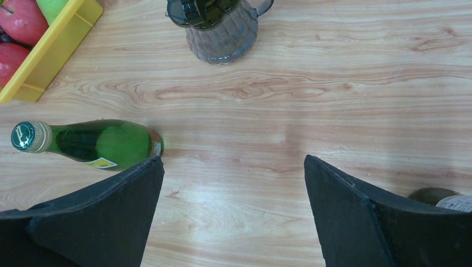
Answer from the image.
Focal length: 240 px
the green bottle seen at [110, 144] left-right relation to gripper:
Left
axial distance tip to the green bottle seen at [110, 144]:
7.8 centimeters
